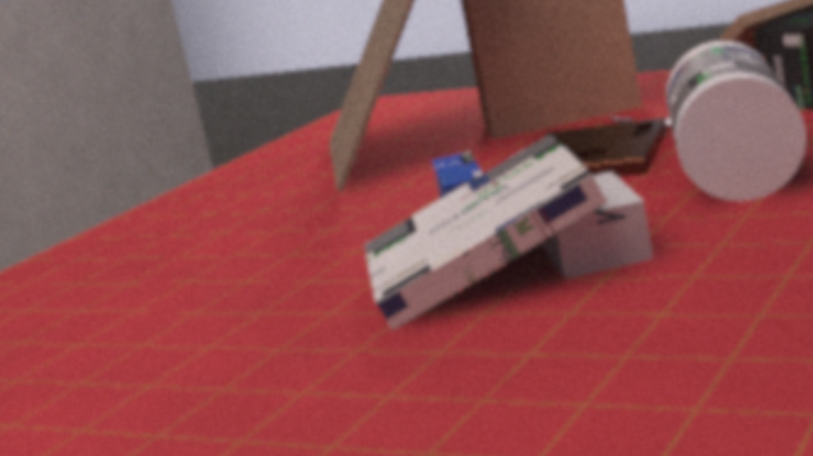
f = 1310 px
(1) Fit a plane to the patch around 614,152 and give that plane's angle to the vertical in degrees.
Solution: 88
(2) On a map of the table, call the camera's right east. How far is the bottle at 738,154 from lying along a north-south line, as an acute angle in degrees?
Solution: 12
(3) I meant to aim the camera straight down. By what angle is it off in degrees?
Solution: 74
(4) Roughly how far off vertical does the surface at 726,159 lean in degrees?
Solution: 0
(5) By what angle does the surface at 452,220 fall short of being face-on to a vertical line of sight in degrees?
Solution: 19
